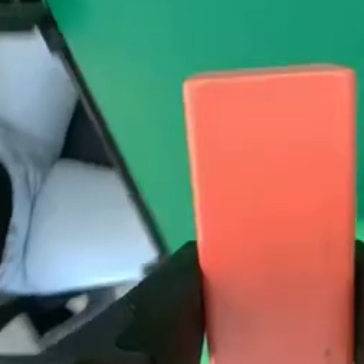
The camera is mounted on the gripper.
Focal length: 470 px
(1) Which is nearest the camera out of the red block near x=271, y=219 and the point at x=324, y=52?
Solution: red block near x=271, y=219
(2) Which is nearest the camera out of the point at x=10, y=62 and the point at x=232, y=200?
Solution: point at x=232, y=200
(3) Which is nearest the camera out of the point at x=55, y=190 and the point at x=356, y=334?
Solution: point at x=356, y=334
